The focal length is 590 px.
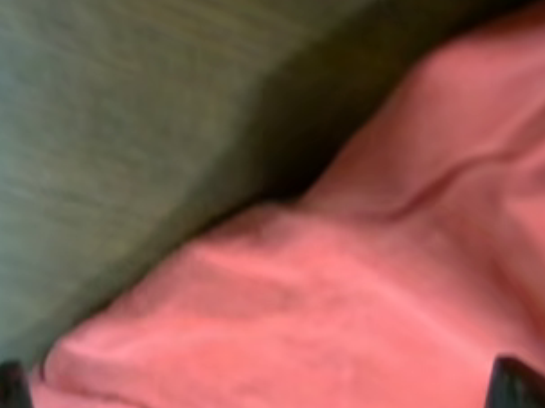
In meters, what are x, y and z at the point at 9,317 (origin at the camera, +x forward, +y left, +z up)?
(0.148, 0.067, -0.029)

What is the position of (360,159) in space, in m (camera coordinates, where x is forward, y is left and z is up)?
(0.115, -0.017, 0.009)

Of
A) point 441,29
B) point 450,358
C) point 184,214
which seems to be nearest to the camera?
point 441,29

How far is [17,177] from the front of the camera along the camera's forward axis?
12.3 centimetres

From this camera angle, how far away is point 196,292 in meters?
0.139

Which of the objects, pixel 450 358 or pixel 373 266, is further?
pixel 450 358

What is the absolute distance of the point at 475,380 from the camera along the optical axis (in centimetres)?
15.7

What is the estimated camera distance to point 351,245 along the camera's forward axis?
12.6cm

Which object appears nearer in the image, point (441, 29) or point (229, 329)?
point (441, 29)

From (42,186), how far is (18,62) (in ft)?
0.093

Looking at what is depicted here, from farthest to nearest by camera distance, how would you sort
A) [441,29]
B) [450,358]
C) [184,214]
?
[450,358] → [184,214] → [441,29]

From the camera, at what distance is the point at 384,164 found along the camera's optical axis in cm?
11.5

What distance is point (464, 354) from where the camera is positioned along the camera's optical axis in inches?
5.87

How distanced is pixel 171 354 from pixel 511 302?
0.277 ft

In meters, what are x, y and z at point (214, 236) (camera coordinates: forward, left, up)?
(0.130, 0.013, -0.007)

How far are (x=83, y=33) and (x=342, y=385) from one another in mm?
110

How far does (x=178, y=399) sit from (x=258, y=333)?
35mm

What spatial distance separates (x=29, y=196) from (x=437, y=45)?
0.089 metres

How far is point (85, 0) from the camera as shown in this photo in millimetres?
101

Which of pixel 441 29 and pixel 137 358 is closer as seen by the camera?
pixel 441 29

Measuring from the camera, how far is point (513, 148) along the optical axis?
115 mm

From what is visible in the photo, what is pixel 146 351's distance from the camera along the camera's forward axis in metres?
0.151
